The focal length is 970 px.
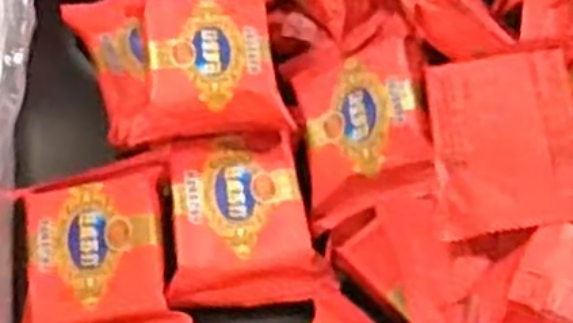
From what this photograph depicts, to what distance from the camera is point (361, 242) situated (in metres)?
0.403

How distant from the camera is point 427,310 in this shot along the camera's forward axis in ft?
1.222

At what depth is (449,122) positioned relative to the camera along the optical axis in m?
0.384

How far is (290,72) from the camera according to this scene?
1.518 feet

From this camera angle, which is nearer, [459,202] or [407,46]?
[459,202]

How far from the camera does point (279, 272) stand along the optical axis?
0.403 m

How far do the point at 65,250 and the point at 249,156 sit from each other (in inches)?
3.49

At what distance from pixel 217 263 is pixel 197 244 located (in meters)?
0.012

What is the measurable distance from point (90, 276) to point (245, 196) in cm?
7.3

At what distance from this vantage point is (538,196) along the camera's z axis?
0.365m

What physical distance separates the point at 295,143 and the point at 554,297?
13.8 centimetres

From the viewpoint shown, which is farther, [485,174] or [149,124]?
[149,124]

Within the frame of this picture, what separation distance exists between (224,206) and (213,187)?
0.034 feet

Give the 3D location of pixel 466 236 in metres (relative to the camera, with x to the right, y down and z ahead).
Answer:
(0.069, 0.029, 0.372)

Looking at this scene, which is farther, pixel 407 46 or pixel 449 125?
pixel 407 46

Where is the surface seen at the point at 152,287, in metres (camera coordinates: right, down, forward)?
(-0.055, 0.051, 0.397)

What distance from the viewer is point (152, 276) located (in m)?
0.399

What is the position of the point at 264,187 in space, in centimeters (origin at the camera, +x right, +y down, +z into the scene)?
(-0.9, 1.1, 41.9)

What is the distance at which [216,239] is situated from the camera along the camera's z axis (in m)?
0.407

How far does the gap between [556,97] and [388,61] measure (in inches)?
3.19

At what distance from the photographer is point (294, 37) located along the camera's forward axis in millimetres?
467
